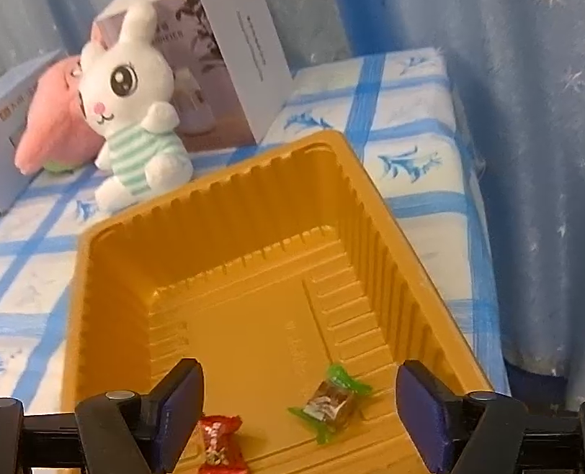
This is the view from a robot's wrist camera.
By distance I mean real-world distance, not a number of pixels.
<question>Say how far pixel (x=55, y=406) is from pixel (x=181, y=295). A rough figure will do. Write numbers in words.</question>
<answer>one hundred thirty-three millimetres</answer>
<question>Say how far pixel (x=270, y=216) is from pixel (x=261, y=157). A rough figure will do. Write numbers in words.</question>
<answer>forty-six millimetres</answer>
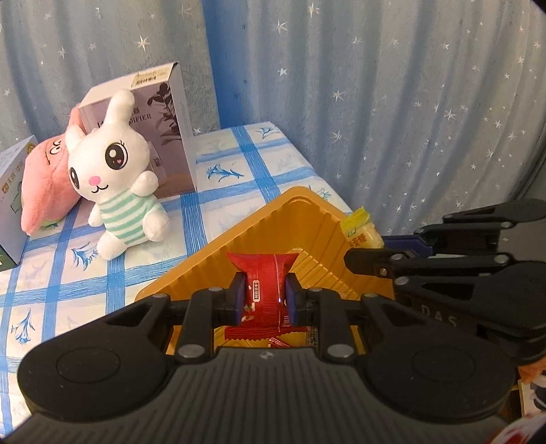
<question>Say how far pixel (x=393, y=338) is from pixel (x=76, y=184). A rough figure will do. Write numbers in words.</question>
<answer>three hundred thirty-six millimetres</answer>
<question>Say how far pixel (x=328, y=223) is from pixel (x=129, y=97). A rough figure will do. Write numbers in words.</question>
<answer>two hundred sixty-nine millimetres</answer>
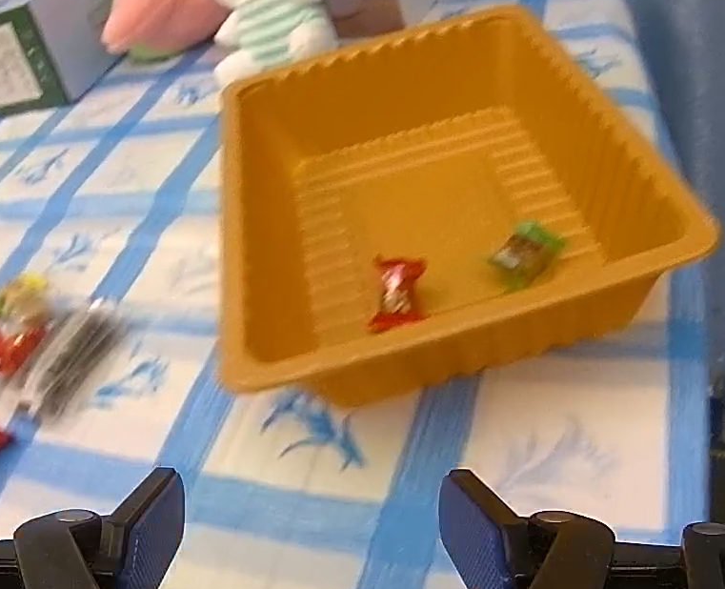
<question>Say how far pixel (x=11, y=375) is from pixel (x=159, y=414). A rough figure will do. Write numbers in words.</question>
<answer>one hundred thirteen millimetres</answer>
<question>Say how far pixel (x=231, y=430) is from pixel (x=682, y=19). A rough figure will do. Write numbers in words.</question>
<answer>six hundred thirty-eight millimetres</answer>
